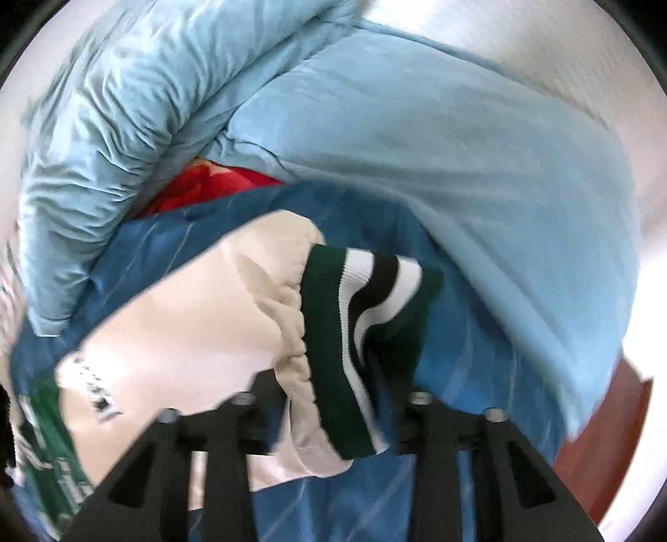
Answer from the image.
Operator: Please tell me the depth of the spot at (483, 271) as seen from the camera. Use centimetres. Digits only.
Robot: 19.9
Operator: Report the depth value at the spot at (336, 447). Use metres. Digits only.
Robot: 0.095
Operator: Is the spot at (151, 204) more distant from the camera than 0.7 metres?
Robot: nope
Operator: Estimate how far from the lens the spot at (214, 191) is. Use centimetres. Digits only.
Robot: 33.6
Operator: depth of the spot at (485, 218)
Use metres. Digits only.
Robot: 0.201
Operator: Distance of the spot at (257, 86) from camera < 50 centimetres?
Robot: yep
